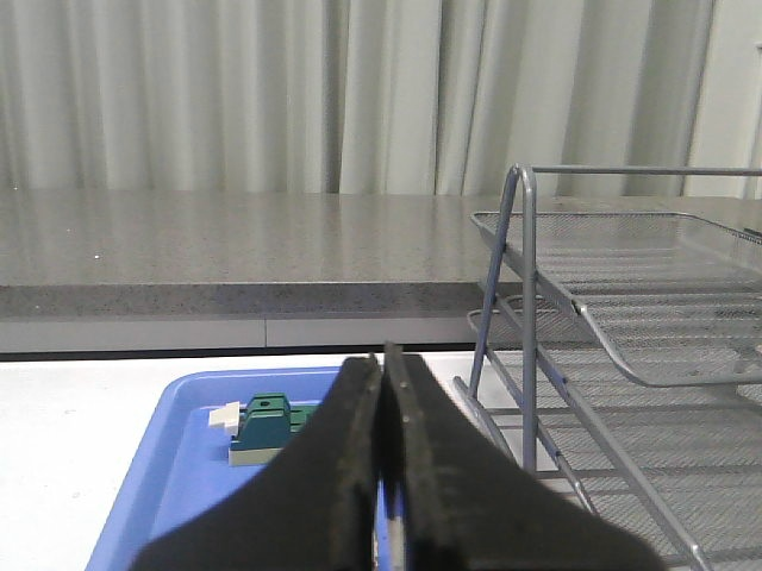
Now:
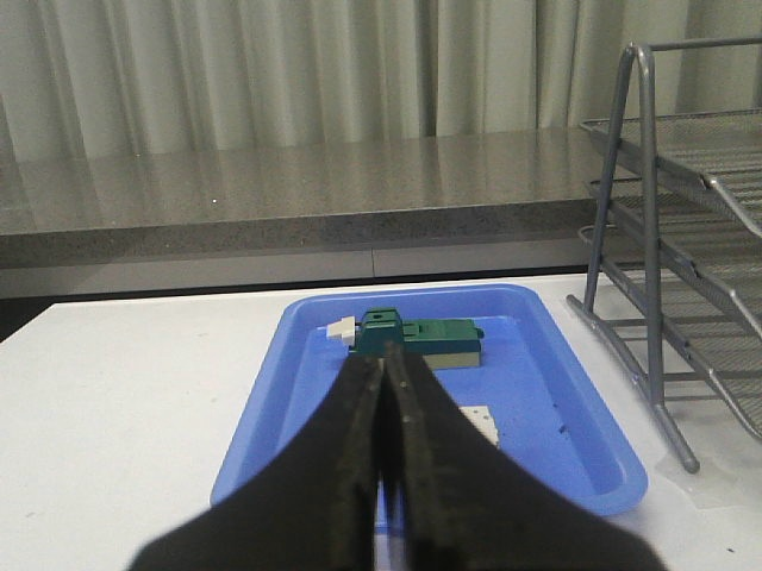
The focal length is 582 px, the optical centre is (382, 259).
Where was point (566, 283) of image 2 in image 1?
[453, 362]
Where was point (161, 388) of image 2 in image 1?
[16, 478]
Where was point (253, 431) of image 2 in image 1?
[116, 542]
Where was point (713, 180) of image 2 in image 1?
[583, 307]
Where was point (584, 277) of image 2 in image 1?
[470, 358]
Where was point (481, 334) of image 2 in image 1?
hidden
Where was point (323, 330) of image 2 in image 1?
[205, 411]
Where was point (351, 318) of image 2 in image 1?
[236, 404]
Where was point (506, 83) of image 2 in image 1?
[409, 150]
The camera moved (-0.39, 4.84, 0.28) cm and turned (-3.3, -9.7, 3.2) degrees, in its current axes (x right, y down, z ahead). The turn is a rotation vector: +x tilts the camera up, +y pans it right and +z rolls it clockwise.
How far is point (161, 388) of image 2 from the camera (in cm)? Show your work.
In image 1: (16, 478)
Lens distortion: small
Without the rotation = (16, 478) rotated by (3.3, 9.7, -3.2) degrees = (157, 440)
Shift in y = 440 − 388 = 52 px
Pixels from centre = 440 − 259 = 181 px
Depth = (focal length × move down − pixels from centre × move ahead) / shift = (582 × 4.84 − 181 × 0.28) / 52 = (2816.88 − 50.68) / 52 = 2766.2 / 52 = 53.2 cm
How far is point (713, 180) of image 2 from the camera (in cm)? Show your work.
In image 1: (583, 307)
Lens distortion: small
Without the rotation = (583, 307) rotated by (3.3, 9.7, -3.2) degrees = (702, 261)
Shift in y = 261 − 180 = 81 px
Pixels from centre = 261 − 259 = 2 px
Depth = (focal length × move down − pixels from centre × move ahead) / shift = (582 × 4.84 − 2 × 0.28) / 81 = (2816.88 − 0.56) / 81 = 2816.32 / 81 = 34.8 cm
